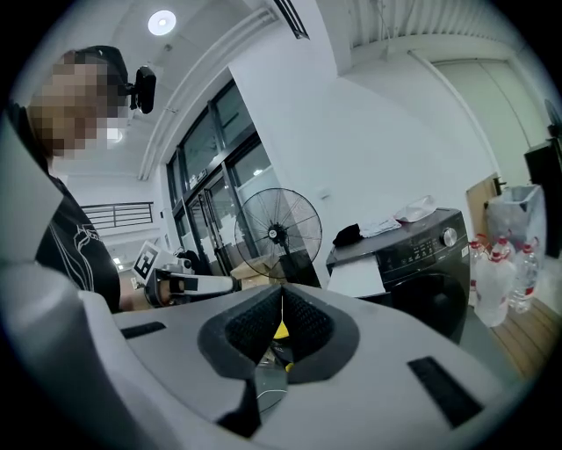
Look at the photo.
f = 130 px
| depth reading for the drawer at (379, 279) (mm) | 325 |
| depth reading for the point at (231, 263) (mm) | 2446 |
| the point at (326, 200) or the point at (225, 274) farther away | point at (225, 274) |
